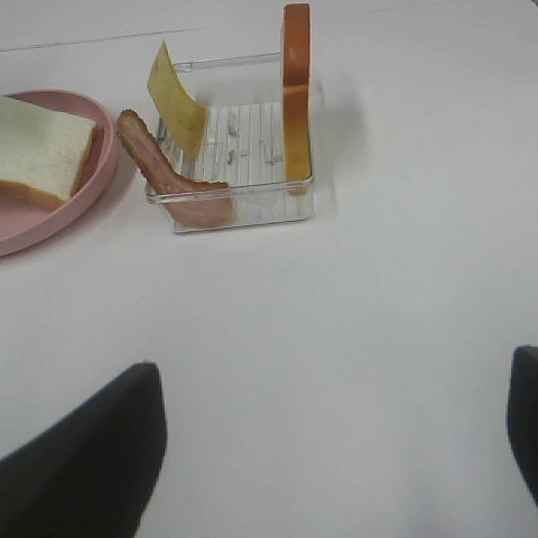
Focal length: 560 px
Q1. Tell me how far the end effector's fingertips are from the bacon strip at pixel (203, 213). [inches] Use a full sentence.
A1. The Euclidean distance from the gripper fingertips to the bacon strip at pixel (203, 213) is 14.2 inches.

